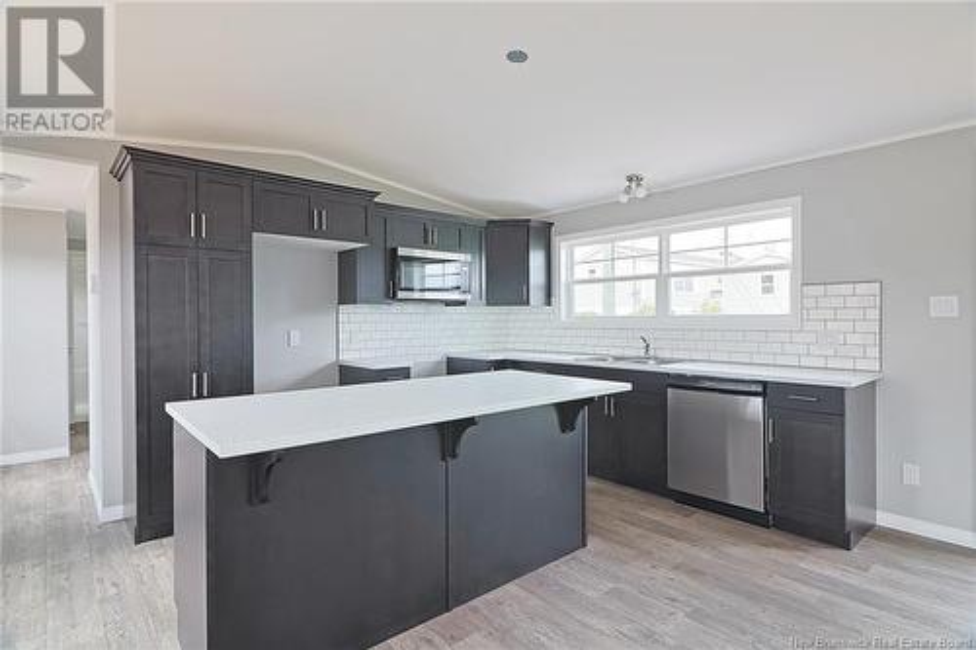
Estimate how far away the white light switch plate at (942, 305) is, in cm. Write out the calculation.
Edges: (928, 306), (959, 306)
Physical size ≈ 17.8 cm
Size in pixels = 959 − 928 = 31 px
Focal length ≈ 540 px
Depth = focal length × physical size ÷ size in pixels = 540 × 17.8 ÷ 31 = 310.1 cm
